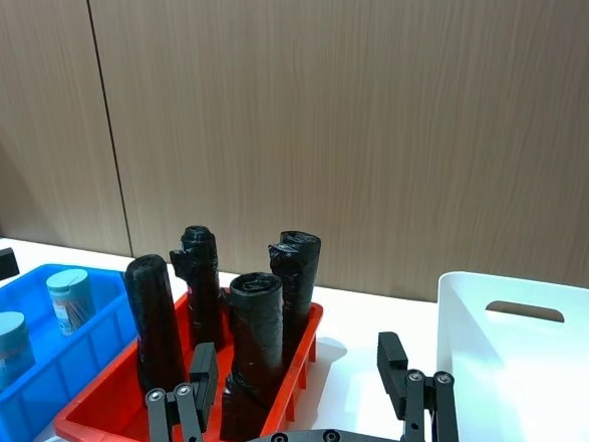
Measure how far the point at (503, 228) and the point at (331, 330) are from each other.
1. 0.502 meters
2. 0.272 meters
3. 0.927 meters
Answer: 2.
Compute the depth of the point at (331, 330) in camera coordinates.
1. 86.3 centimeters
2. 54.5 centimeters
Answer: 2.
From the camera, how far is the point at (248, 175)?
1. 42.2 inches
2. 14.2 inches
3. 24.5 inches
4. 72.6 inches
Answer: 3.
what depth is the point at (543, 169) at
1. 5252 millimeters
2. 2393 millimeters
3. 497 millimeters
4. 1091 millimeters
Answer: 3.
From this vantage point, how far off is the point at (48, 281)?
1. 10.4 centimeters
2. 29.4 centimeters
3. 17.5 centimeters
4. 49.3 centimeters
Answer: 4.
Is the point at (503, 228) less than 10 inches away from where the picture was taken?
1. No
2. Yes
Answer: 1.
